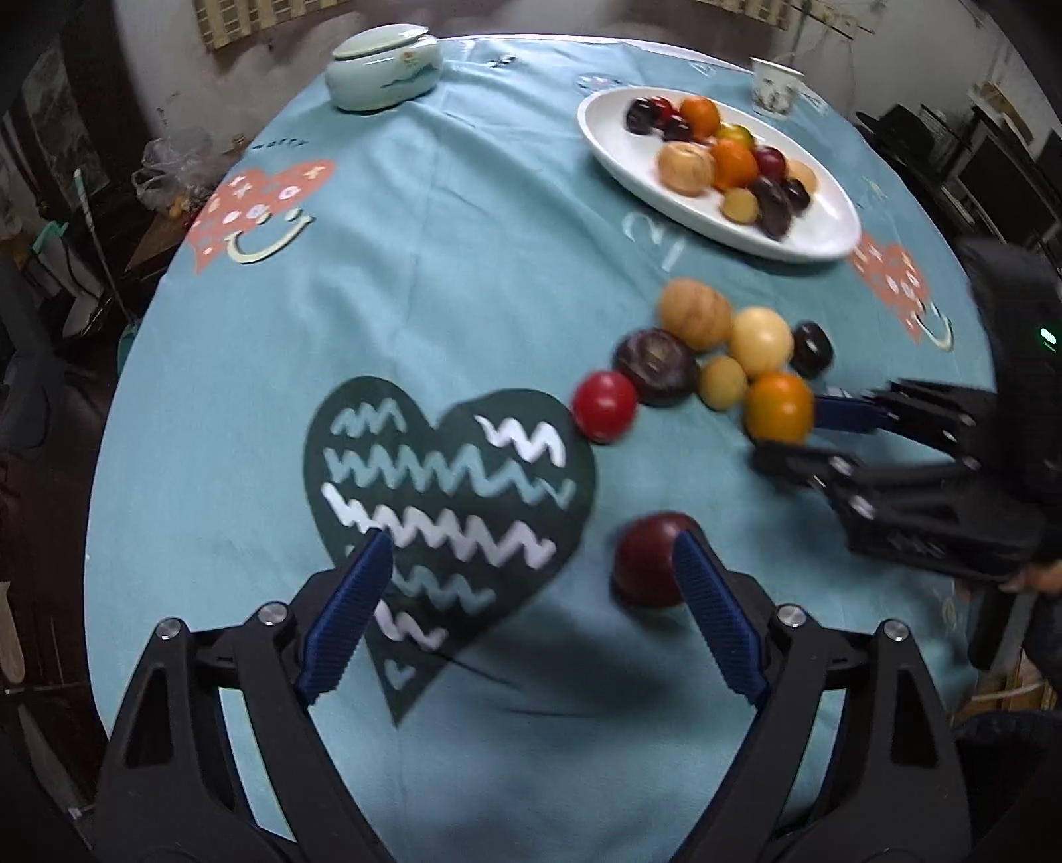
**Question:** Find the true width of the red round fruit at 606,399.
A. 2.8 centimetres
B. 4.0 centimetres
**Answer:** A. 2.8 centimetres

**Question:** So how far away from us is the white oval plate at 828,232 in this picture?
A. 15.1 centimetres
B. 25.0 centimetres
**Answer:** B. 25.0 centimetres

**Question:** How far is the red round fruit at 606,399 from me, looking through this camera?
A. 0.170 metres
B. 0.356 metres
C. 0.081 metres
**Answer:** A. 0.170 metres

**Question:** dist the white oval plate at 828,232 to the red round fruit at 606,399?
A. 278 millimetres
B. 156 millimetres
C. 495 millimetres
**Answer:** A. 278 millimetres

